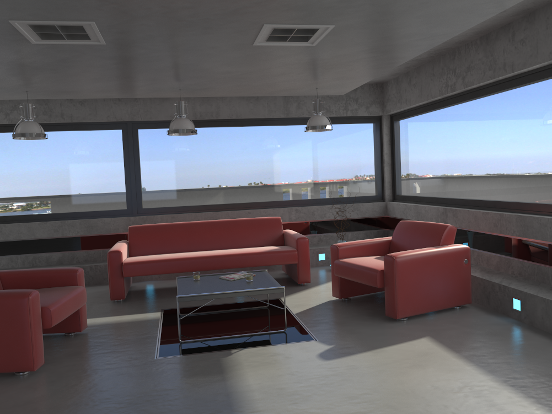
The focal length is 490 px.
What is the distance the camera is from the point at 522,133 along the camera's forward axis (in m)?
5.34

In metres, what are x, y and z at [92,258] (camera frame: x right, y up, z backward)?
(-2.84, -0.80, -7.57)

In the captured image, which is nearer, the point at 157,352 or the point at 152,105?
the point at 157,352

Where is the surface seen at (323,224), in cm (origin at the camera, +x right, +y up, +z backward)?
(80, -30, -828)

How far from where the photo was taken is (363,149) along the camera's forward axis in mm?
8504

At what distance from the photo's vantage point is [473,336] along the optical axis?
4316mm

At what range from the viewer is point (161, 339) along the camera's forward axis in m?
4.61

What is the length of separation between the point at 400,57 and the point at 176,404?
3.84m

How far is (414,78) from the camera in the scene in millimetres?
7256

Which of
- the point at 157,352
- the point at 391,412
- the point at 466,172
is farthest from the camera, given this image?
the point at 466,172

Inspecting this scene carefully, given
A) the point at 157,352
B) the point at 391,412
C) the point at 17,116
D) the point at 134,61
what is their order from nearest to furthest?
the point at 391,412
the point at 157,352
the point at 134,61
the point at 17,116

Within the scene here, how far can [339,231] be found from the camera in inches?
328

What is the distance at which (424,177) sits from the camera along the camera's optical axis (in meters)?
7.51

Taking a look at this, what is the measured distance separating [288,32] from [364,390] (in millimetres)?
2820

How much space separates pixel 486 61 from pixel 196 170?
178 inches

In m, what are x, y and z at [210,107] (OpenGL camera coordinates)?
(-1.04, 1.60, -7.81)

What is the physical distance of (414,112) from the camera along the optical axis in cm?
758

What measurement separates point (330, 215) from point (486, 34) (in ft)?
12.3

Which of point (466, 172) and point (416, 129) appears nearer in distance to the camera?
point (466, 172)

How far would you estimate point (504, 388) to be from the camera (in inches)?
129

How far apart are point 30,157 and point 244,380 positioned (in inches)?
221

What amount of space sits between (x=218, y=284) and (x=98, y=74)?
252 centimetres

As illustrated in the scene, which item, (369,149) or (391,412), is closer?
(391,412)
